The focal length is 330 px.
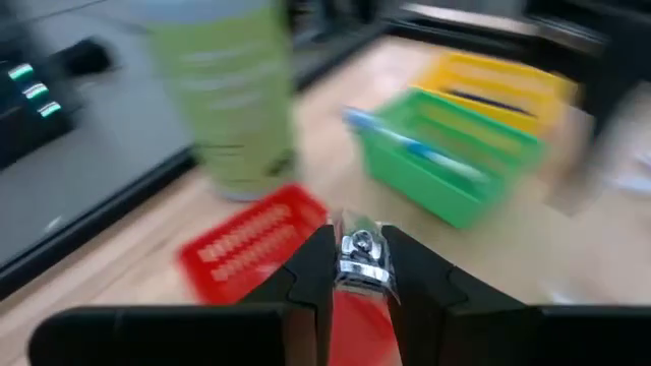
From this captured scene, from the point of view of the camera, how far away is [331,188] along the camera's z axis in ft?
1.174

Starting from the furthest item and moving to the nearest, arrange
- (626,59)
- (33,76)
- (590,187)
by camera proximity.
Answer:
(33,76), (590,187), (626,59)

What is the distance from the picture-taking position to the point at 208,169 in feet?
1.082

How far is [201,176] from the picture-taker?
38.4cm

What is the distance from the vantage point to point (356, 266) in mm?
86

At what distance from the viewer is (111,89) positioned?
2.301 m

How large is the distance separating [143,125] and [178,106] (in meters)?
1.969

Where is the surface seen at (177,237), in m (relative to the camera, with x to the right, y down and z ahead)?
(-0.149, 0.051, 0.324)

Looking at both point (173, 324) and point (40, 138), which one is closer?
point (173, 324)

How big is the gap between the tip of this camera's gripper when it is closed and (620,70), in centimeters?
14.1

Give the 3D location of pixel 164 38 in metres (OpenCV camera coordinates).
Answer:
(-0.115, -0.104, 0.230)

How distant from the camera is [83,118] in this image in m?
2.060

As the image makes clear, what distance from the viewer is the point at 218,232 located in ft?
0.838

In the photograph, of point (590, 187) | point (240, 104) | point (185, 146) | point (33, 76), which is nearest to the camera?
point (240, 104)

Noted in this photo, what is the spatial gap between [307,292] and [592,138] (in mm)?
154

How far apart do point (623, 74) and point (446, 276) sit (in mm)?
143

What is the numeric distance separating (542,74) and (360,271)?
437mm

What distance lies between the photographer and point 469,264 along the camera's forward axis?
0.283 meters

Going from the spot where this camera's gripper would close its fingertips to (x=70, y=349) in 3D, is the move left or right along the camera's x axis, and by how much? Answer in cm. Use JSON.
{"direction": "left", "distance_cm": 3.8}

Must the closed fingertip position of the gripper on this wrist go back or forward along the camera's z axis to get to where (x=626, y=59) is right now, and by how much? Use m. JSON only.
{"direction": "forward", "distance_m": 0.032}

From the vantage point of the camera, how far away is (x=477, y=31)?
60.1 cm

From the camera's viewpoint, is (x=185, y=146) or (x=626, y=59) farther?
(x=185, y=146)

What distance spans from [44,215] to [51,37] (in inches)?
95.52

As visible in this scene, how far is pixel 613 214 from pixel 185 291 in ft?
1.318

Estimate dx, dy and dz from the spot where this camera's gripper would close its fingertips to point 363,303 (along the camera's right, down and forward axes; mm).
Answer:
(17, 73, 147)

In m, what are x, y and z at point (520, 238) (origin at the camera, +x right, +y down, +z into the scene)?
(0.176, 0.048, 0.299)
